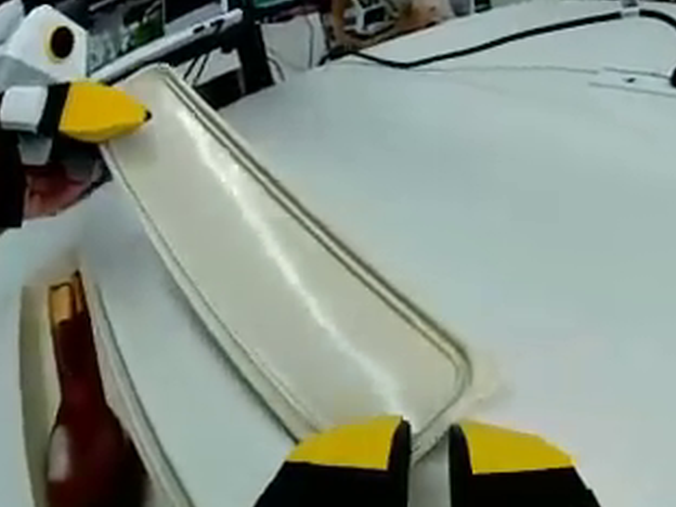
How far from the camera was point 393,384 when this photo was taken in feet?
0.451

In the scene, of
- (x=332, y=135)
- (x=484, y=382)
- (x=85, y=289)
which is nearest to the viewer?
(x=484, y=382)

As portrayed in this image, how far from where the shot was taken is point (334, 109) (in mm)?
435

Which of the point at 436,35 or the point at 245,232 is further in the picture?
the point at 436,35

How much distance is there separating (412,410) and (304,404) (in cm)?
3.4

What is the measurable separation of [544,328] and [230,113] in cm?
50.2

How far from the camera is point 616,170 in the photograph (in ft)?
0.676

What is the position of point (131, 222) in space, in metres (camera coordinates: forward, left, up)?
(0.343, 0.168, 0.022)

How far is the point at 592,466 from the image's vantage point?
0.098 m

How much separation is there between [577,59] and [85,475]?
1.641ft

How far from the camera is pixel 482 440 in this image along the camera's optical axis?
0.090 m

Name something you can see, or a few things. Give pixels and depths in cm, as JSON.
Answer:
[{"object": "cream cutlery case lid", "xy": [297, 282], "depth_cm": 16.1}]

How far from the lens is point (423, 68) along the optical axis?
49.2cm

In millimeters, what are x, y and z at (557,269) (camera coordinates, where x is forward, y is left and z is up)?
(163, -84, -7)

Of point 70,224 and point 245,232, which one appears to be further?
point 70,224

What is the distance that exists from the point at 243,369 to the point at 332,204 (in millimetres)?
135

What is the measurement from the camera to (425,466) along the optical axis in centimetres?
11.8

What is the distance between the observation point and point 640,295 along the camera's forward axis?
5.38 inches
